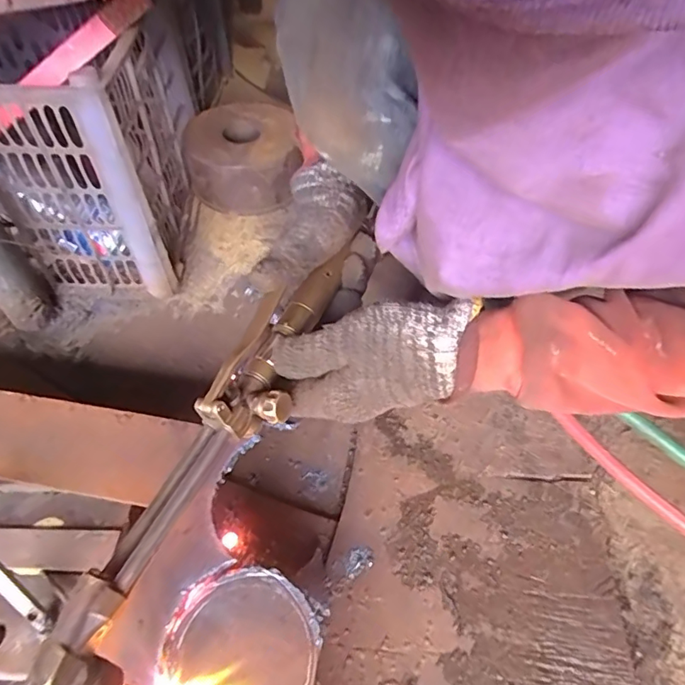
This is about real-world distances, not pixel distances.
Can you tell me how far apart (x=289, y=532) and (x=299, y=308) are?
7.68 inches

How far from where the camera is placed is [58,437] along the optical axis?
1.303 ft

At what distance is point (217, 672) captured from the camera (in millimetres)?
310

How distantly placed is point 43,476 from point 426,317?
309mm

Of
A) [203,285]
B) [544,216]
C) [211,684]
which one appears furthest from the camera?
[203,285]

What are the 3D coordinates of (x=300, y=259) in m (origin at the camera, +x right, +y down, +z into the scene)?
(-0.031, -0.061, 0.363)

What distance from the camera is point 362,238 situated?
0.423 metres

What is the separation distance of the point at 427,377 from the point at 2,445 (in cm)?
33.8

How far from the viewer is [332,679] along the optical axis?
1.163 ft

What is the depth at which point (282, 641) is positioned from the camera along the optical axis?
322 millimetres

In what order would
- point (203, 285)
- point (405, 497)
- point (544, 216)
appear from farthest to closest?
point (203, 285) > point (405, 497) > point (544, 216)

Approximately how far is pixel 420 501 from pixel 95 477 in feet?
0.873

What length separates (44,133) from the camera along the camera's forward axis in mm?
434

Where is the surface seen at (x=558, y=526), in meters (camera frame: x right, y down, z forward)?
(0.181, 0.154, 0.415)

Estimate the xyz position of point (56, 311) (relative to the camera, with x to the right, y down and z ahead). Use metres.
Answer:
(-0.328, -0.035, 0.569)

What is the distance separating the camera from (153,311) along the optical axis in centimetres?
57.6

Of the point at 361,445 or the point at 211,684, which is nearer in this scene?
the point at 211,684

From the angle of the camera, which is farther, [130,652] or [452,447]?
[452,447]

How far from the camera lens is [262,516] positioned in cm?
43.1

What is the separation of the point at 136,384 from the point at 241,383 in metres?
0.233

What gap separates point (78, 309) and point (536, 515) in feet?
1.732

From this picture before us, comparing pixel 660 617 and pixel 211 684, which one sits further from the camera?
pixel 660 617

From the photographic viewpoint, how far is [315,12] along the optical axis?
234 mm
